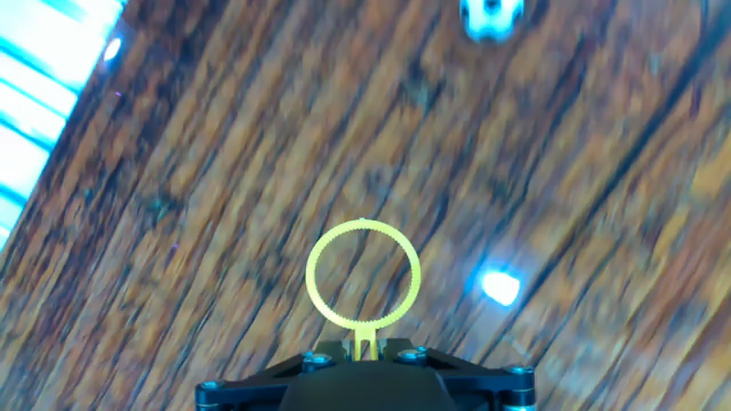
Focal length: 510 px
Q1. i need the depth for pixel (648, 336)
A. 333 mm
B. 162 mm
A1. A. 333 mm

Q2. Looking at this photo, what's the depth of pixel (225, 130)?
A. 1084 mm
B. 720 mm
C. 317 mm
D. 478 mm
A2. C. 317 mm

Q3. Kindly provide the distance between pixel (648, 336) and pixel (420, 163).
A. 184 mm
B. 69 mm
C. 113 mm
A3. A. 184 mm

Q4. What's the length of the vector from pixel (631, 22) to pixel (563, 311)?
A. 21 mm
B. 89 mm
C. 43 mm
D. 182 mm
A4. D. 182 mm

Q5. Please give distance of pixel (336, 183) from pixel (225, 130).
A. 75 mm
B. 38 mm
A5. A. 75 mm

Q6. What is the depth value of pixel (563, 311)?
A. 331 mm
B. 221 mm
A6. A. 331 mm

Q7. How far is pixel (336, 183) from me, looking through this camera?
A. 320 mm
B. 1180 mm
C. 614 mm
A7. A. 320 mm

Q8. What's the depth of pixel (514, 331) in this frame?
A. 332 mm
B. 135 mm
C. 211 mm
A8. A. 332 mm

